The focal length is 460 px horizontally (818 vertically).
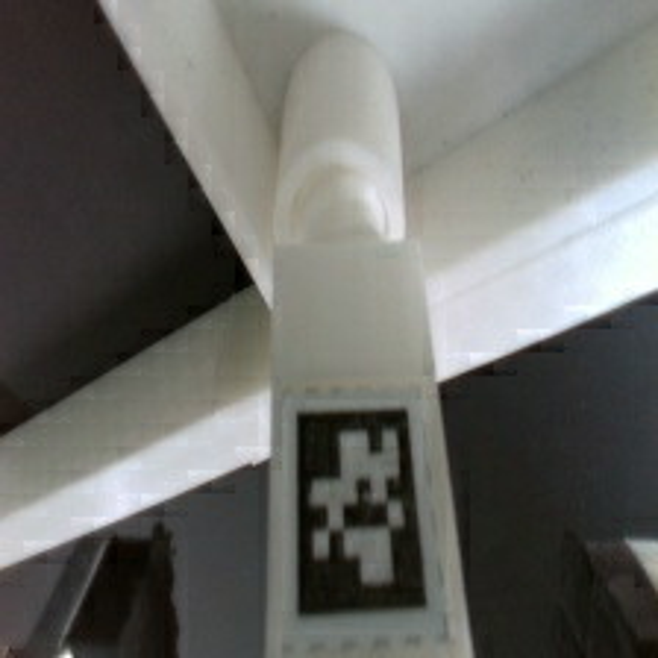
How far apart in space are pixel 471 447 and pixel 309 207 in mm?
139

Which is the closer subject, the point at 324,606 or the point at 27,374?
the point at 324,606

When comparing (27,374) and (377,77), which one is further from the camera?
(27,374)

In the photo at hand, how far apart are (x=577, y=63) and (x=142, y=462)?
16.3 cm

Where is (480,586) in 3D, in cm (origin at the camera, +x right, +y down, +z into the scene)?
(9.1, 9.2, 29.0)

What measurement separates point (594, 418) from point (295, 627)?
0.588ft

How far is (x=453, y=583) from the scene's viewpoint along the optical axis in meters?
0.07

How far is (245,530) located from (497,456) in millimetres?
140

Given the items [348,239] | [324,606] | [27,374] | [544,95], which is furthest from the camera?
[27,374]

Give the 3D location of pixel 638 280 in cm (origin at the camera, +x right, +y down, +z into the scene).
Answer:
(8.0, -0.6, 12.1)

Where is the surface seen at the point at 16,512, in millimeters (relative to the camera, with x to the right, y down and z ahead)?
(-141, 47, 206)

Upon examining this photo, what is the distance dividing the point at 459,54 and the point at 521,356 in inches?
3.57

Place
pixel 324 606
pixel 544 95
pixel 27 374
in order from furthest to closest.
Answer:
pixel 27 374 > pixel 544 95 > pixel 324 606

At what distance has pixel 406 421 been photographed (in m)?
0.08

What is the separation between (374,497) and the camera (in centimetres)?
7.9

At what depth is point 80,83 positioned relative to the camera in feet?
0.45

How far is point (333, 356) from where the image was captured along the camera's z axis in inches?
3.45

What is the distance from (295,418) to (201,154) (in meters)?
0.05

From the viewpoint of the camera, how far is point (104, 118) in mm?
144

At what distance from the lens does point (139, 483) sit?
0.18 meters

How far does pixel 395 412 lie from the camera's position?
0.08 metres

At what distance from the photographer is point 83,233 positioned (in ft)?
0.55

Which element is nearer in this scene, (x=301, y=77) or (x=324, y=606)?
(x=324, y=606)
